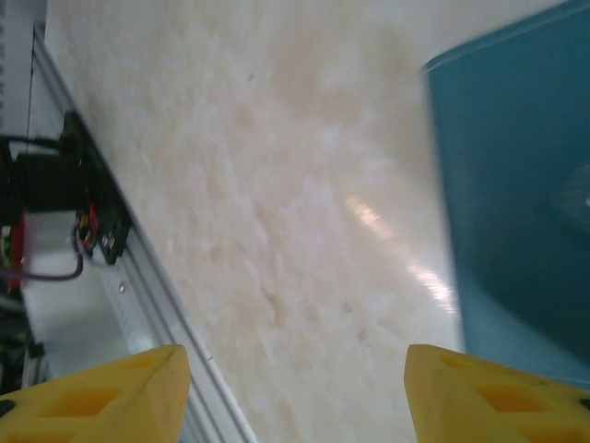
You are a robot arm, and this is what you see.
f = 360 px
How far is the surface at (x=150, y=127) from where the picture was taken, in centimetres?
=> 29.9 cm
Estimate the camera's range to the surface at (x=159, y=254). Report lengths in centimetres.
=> 31.0 cm
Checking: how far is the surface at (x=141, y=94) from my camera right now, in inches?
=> 12.0 in
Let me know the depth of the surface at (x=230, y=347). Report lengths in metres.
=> 0.245 m
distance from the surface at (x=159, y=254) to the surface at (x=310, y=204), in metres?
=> 0.180 m
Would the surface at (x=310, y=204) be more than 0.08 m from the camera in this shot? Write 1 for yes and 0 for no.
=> 1
